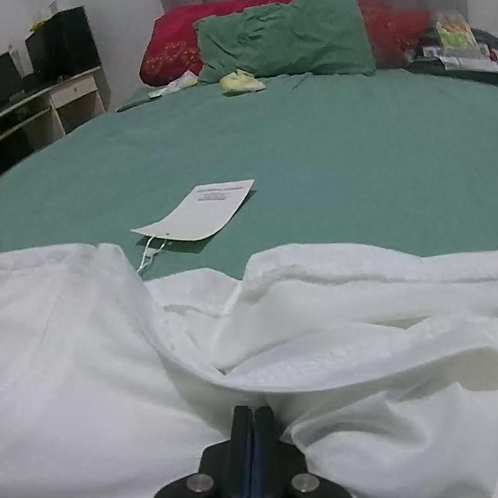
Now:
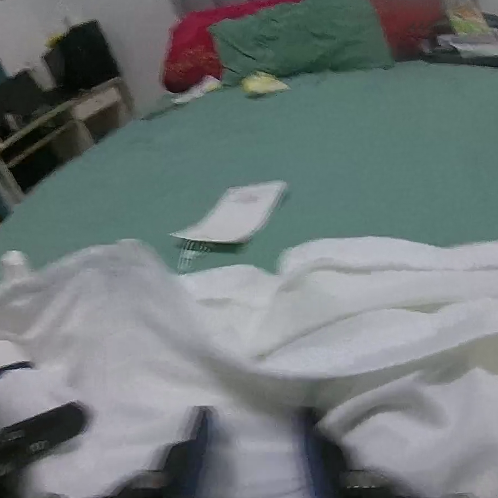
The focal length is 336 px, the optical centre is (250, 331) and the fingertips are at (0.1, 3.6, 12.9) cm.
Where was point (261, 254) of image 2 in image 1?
[226, 257]
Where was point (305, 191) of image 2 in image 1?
[273, 191]
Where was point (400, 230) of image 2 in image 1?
[379, 237]
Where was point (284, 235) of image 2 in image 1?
[249, 235]
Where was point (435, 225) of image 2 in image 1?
[414, 232]
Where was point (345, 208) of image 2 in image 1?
[315, 210]
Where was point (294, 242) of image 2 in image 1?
[262, 247]
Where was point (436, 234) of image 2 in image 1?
[417, 243]
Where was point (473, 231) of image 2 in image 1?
[456, 241]
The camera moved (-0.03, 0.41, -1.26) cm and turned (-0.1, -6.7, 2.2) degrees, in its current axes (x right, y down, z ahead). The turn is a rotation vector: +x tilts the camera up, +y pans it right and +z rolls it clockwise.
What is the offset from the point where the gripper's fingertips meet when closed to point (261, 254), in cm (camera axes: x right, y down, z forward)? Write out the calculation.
Same point in image 1: (226, 257)
Lens distortion: small
Corrected for the turn = (226, 257) rotated by (0.1, 6.7, -2.2) degrees = (263, 257)
Disparity in y = 257 − 254 = 3 px, too small to triangulate
Depth by eye ≈ 23.1 cm
Right of the camera = (x − centre x) × depth / focal length = (261 − 250) × 23.1 / 336 = 0.8 cm
Down from the camera = (y − centre y) × depth / focal length = (254 − 331) × 23.1 / 336 = -5.3 cm
Offset = (right, down, depth) − fingertips = (0.8, -5.3, 23.1) − (0.1, 3.6, 12.9) = (0.7, -8.9, 10.2) cm
Is that point where the fingertips would close? no
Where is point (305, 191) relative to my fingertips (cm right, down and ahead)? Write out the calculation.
Same point in image 1: (273, 191)
Lens distortion: too large to triangulate
Depth by eye ≈ 27.3 cm
Right of the camera ≈ 4.8 cm
Down from the camera ≈ -12.2 cm
Offset = (right, down, depth) − fingertips = (4.8, -12.2, 27.3) − (0.1, 3.6, 12.9) = (4.7, -15.8, 14.4) cm
Is that point where the fingertips would close? no
